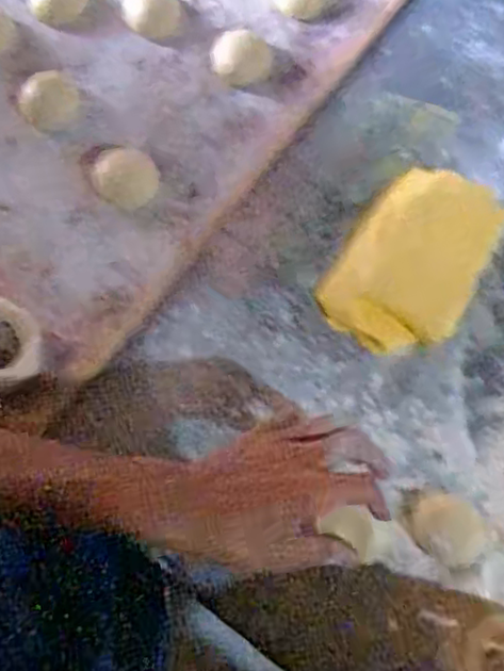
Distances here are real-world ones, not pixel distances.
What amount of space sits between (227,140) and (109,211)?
0.383ft

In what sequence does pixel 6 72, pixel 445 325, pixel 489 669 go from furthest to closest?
1. pixel 6 72
2. pixel 445 325
3. pixel 489 669

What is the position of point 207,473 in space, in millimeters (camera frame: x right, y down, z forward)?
(-34, 100, 528)

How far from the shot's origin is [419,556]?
1.697 ft

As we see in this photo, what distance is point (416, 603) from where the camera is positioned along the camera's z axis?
50.7cm

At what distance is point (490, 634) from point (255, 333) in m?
0.263

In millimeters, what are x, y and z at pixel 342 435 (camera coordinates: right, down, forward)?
(57, 62, 462)

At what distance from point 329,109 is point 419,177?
3.75 inches

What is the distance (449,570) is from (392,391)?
0.131 m

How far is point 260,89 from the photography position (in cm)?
59.7

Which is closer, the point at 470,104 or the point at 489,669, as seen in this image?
the point at 489,669

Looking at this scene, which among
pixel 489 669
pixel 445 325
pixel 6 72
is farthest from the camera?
pixel 6 72

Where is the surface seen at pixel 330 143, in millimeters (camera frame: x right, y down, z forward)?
(65, -162, 587)

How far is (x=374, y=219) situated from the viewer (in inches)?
22.25

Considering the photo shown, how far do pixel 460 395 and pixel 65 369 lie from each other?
30.3 cm

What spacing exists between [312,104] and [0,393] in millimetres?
349

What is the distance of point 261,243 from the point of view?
0.576 metres

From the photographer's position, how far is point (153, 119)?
588 millimetres

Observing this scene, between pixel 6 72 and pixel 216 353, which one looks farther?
pixel 6 72

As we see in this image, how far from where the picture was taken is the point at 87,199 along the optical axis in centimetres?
58.3

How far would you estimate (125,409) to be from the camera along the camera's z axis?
1.786 feet

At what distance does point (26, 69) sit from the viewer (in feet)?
2.024
